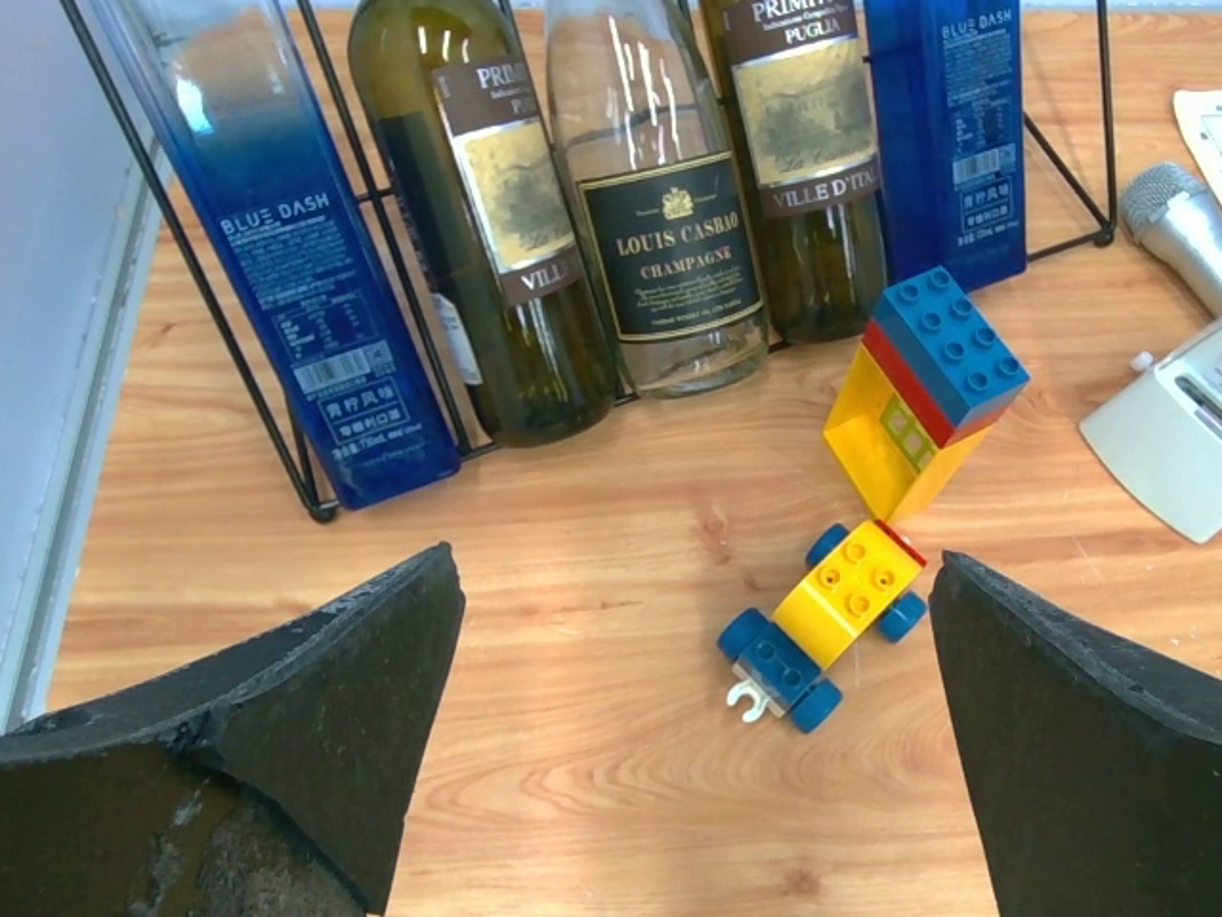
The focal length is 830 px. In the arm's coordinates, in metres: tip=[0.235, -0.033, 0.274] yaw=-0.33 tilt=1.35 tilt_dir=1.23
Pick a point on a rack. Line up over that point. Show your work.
Rack: pixel (138, 148)
Spot straight below the gripper: (672, 757)
Error right in the image ~ -0.232 m
Error up in the image ~ 0.222 m
Image right, in the arm's axes = (cos(yaw), sin(yaw)) = (cos(-0.33), sin(-0.33)) = (0.946, -0.324)
Image up, in the arm's axes = (-sin(yaw), cos(yaw)) = (0.324, 0.946)
Move = error right * image right + error up * image up = -0.232 * (0.946, -0.324) + 0.222 * (0.324, 0.946) = (-0.148, 0.285) m
New position = tip + move = (0.235, -0.033) + (-0.148, 0.285) = (0.087, 0.252) m
Distance to move = sqrt((-0.148)**2 + 0.285**2) = 0.321 m
Already lined up (within 0.02 m)? 0.321 >= 0.02, so no
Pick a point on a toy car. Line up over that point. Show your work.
Toy car: pixel (779, 648)
Spot straight below the gripper: (672, 757)
Error right in the image ~ 0.048 m
Error up in the image ~ 0.043 m
Image right, in the arm's axes = (cos(yaw), sin(yaw)) = (cos(-0.33), sin(-0.33)) = (0.946, -0.324)
Image up, in the arm's axes = (-sin(yaw), cos(yaw)) = (0.324, 0.946)
Move = error right * image right + error up * image up = 0.048 * (0.946, -0.324) + 0.043 * (0.324, 0.946) = (0.059, 0.025) m
New position = tip + move = (0.235, -0.033) + (0.059, 0.025) = (0.294, -0.008) m
Distance to move = sqrt(0.059**2 + 0.025**2) = 0.064 m
Already lined up (within 0.02 m)? 0.064 >= 0.02, so no
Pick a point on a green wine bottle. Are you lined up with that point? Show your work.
Green wine bottle: pixel (436, 56)
Spot straight below the gripper: (672, 757)
Error right in the image ~ -0.106 m
Error up in the image ~ 0.253 m
Image right, in the arm's axes = (cos(yaw), sin(yaw)) = (cos(-0.33), sin(-0.33)) = (0.946, -0.324)
Image up, in the arm's axes = (-sin(yaw), cos(yaw)) = (0.324, 0.946)
Move = error right * image right + error up * image up = -0.106 * (0.946, -0.324) + 0.253 * (0.324, 0.946) = (-0.018, 0.274) m
New position = tip + move = (0.235, -0.033) + (-0.018, 0.274) = (0.217, 0.241) m
Distance to move = sqrt((-0.018)**2 + 0.274**2) = 0.275 m
Lined up (within 0.02 m)? 0.275 >= 0.02, so no
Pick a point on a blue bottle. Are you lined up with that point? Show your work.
Blue bottle: pixel (207, 52)
Spot straight below the gripper: (672, 757)
Error right in the image ~ -0.185 m
Error up in the image ~ 0.227 m
Image right, in the arm's axes = (cos(yaw), sin(yaw)) = (cos(-0.33), sin(-0.33)) = (0.946, -0.324)
Image up, in the arm's axes = (-sin(yaw), cos(yaw)) = (0.324, 0.946)
Move = error right * image right + error up * image up = -0.185 * (0.946, -0.324) + 0.227 * (0.324, 0.946) = (-0.101, 0.275) m
New position = tip + move = (0.235, -0.033) + (-0.101, 0.275) = (0.134, 0.242) m
Distance to move = sqrt((-0.101)**2 + 0.275**2) = 0.293 m
Lined up (within 0.02 m)? 0.293 >= 0.02, so no
